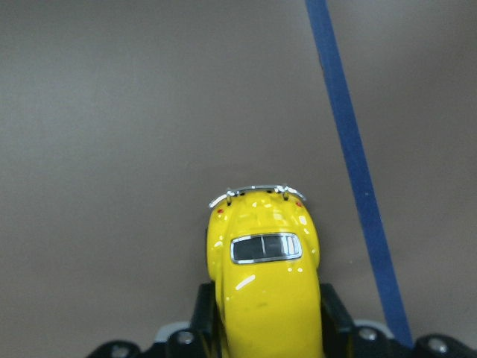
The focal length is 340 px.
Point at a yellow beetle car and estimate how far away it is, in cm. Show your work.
Pixel: (262, 238)
Opposite edges: (209, 274), (316, 270)
Span in pixels = √((316 - 209)² + (274 - 270)²) = 107 px
True span ≈ 4.3 cm
Depth = focal length · true span / span in pixels = 340 · 4.3 / 107 = 13.7 cm
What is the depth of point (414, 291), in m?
0.165
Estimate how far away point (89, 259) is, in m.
0.159
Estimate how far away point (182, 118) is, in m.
0.163
